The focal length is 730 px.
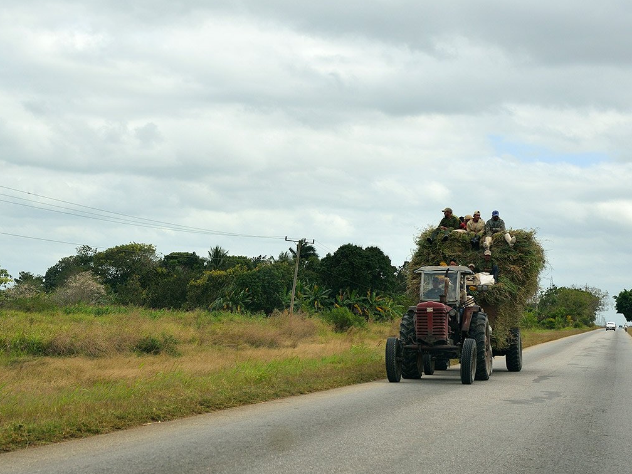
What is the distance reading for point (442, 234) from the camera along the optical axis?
2034cm

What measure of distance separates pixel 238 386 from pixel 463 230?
8792 millimetres

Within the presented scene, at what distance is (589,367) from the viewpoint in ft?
80.0

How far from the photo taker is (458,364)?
81.3 feet

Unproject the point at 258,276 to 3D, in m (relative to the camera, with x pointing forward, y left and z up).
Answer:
(68.02, 5.39, -3.71)

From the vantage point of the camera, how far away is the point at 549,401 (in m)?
14.0

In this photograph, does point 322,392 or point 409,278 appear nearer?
point 322,392

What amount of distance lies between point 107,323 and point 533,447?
32.6 meters

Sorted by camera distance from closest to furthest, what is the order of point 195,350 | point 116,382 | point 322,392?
1. point 322,392
2. point 116,382
3. point 195,350

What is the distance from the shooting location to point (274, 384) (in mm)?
15402

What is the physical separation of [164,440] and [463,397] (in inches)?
270

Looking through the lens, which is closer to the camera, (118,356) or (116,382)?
(116,382)

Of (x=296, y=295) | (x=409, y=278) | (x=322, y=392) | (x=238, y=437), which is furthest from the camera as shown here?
(x=296, y=295)

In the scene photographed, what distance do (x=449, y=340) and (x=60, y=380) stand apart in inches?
422

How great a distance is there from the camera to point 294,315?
48.5 meters

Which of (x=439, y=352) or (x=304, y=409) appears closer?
(x=304, y=409)

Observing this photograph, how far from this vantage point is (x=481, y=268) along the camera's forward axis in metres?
20.1

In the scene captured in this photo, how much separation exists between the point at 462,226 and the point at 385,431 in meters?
11.5

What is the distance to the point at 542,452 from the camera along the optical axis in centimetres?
897

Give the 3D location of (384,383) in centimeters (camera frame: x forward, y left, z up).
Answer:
(1724, -162, -346)

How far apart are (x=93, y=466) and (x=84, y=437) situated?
6.23 feet

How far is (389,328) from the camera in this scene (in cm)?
4904

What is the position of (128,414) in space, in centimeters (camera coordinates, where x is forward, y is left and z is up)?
(1082, 277, -263)
